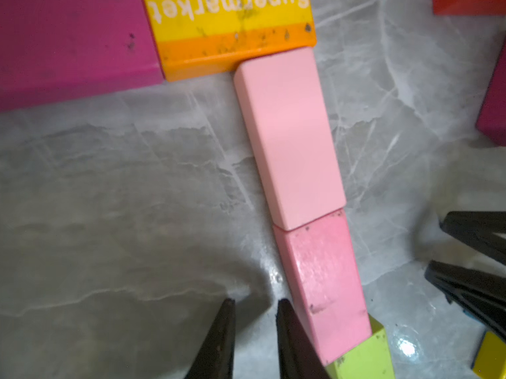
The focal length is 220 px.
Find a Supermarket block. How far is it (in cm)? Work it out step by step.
Location: (214, 31)
Edge pixels: (155, 37), (310, 9)
Apparent size = √((310 − 155)² + (37 − 9)²) = 158 px
Real size ≈ 5.5 cm
Distance = focal length × real size ÷ apparent size = 220 × 5.5 ÷ 158 = 7.7 cm
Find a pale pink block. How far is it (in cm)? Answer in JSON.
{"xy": [277, 85], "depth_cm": 8.0}
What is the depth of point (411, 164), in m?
0.120
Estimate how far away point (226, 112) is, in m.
0.090
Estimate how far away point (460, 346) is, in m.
0.145
